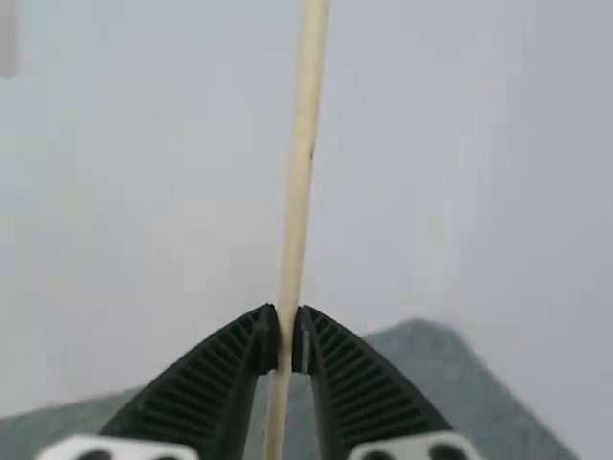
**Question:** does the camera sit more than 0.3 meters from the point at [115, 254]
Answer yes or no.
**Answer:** yes

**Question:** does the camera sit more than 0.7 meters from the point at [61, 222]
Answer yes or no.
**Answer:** no

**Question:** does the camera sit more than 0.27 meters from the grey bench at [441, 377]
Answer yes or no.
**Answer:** yes

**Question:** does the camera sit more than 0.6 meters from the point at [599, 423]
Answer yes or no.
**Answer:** no

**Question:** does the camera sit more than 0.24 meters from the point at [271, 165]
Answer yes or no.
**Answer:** yes

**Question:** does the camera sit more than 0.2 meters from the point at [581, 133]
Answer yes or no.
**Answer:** yes

